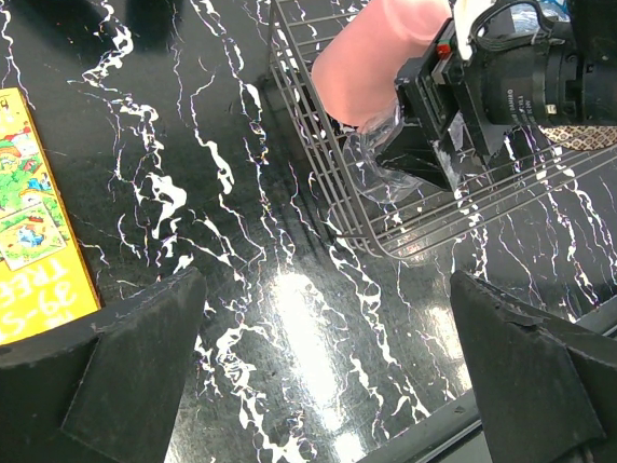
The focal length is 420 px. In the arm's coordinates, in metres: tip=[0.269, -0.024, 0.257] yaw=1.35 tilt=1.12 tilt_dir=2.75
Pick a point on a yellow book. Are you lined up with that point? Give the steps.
Yellow book: pixel (42, 290)
Where the gripper would land, going straight down: (241, 305)
Error right in the picture ≈ -0.150 m
Error up in the picture ≈ 0.006 m
Picture right, in the arm's axes = (cos(yaw), sin(yaw)) = (cos(1.35), sin(1.35)) = (0.219, 0.976)
Picture up, in the arm's axes = (-sin(yaw), cos(yaw)) = (-0.976, 0.219)
Move = error right × picture right + error up × picture up = -0.150 × (0.219, 0.976) + 0.006 × (-0.976, 0.219) = (-0.039, -0.145) m
New position = tip + move = (0.269, -0.024) + (-0.039, -0.145) = (0.230, -0.169) m
Length of the move = √((-0.039)² + (-0.145)²) = 0.150 m
Lined up (within 0.02 m)? 0.150 ≥ 0.02, so no
